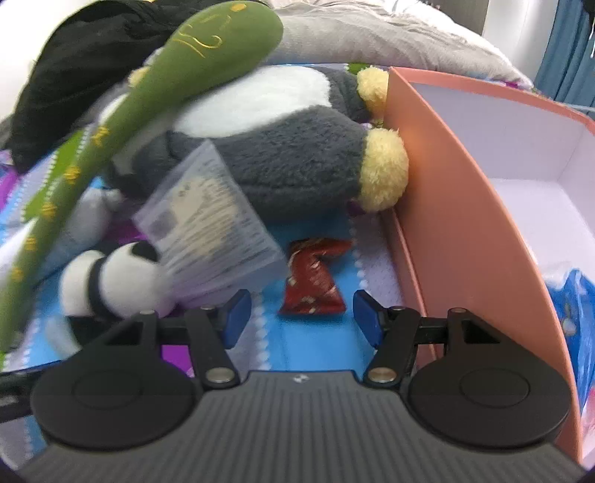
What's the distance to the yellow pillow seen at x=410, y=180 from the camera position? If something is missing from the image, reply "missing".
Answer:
missing
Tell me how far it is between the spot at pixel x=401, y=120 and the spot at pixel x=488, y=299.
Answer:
About 137 millimeters.
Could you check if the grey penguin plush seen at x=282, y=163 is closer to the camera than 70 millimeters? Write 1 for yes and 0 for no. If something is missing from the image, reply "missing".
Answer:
0
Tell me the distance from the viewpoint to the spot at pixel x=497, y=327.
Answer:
About 85 millimeters.
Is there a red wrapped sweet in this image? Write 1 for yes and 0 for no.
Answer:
1
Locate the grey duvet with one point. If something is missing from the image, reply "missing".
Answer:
x=372, y=33
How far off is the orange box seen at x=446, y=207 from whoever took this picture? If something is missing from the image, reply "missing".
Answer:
About 130 millimeters.
